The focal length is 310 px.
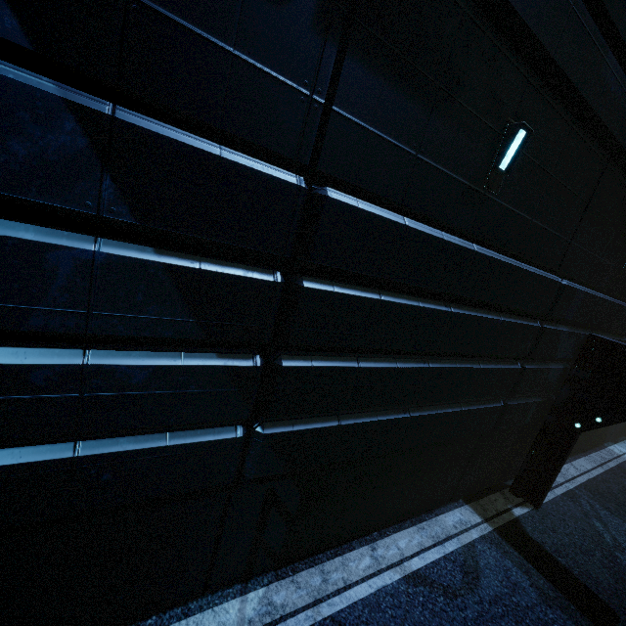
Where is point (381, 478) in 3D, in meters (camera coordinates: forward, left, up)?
(5.88, -1.30, -3.11)

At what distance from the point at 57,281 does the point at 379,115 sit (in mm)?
3348

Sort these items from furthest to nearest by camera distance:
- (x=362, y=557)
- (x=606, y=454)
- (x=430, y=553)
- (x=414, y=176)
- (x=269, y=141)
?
(x=606, y=454), (x=430, y=553), (x=362, y=557), (x=414, y=176), (x=269, y=141)

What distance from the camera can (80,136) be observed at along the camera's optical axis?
2102 mm

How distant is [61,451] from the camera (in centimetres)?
277

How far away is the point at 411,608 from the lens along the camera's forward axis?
207 inches

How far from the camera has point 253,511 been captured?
14.7 feet

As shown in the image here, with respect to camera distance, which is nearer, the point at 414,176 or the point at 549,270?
the point at 414,176

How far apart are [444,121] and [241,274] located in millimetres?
3085

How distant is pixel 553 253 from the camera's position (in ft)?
20.0

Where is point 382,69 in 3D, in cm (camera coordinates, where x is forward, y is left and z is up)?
(318, -71, 247)

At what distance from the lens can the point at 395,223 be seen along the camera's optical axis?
12.0 ft

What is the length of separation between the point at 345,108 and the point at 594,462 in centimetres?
1606

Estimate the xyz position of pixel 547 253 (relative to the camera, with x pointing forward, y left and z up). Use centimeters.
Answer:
(599, -448, 113)

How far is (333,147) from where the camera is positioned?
3.20 metres

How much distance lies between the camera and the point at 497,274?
5.04 meters

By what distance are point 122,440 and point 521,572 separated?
27.0 feet

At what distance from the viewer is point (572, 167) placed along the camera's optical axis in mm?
5418

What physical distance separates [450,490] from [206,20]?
934cm

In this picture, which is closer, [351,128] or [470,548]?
[351,128]

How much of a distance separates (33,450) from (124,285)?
1.65 m

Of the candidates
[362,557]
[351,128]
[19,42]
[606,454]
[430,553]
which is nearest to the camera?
[19,42]

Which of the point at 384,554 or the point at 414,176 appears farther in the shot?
the point at 384,554
